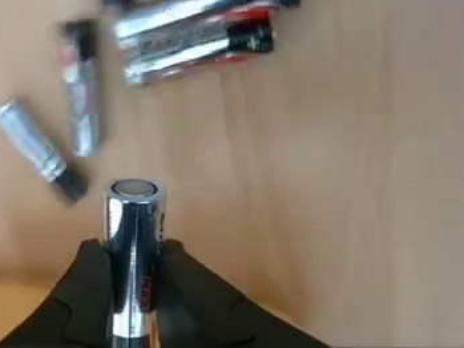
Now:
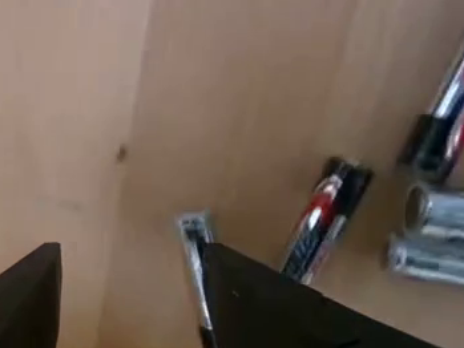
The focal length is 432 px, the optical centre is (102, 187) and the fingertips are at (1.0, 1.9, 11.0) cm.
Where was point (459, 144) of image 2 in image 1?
out of view
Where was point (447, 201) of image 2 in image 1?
[128, 20]
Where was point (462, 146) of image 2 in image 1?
out of view
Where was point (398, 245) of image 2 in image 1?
[126, 64]
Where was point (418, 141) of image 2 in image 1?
out of view
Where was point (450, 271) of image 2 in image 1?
[158, 70]
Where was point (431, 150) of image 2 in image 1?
out of view
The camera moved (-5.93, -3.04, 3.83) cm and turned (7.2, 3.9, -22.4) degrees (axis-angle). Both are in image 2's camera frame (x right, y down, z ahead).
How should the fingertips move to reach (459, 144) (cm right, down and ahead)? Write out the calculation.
Same point in image 1: out of view, so can't triangulate
Depth ≈ 9.0 cm
Right of the camera ≈ 7.6 cm
Down from the camera ≈ -0.9 cm
Offset = (right, down, depth) - fingertips = (7.6, -0.9, 9.0) - (1.0, 1.9, 11.0) = (6.6, -2.8, -2.0) cm
Would closing now pinch that exact spot? no
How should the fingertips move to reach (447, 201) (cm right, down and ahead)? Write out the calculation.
Same point in image 1: (128, 20)
Lens distortion: small
Corrected for the turn = (128, 20) rotated by (-7.2, -3.9, 22.4) degrees = (148, 95)
Parallax in x = 148 - 447 = -299 px
Pixels from centre = 148 - 102 = 46 px
Depth = (focal length * move right - pixels from centre * move ahead) / parallax = (432 * (-5.93) - 46 * 3.83) / (-299) = (-2561.76 - 176.18) / (-299) = -2737.94 / (-299) = 9.2 cm
Right of the camera = (x - centre x) * depth / focal length = (447 - 102) * 9.2 / 432 = 7.3 cm
Down from the camera = (y - centre y) * depth / focal length = (201 - 187) * 9.2 / 432 = 0.3 cm
Offset = (right, down, depth) - fingertips = (7.3, 0.3, 9.2) - (1.0, 1.9, 11.0) = (6.3, -1.6, -1.8) cm
Would closing now pinch that exact spot? no
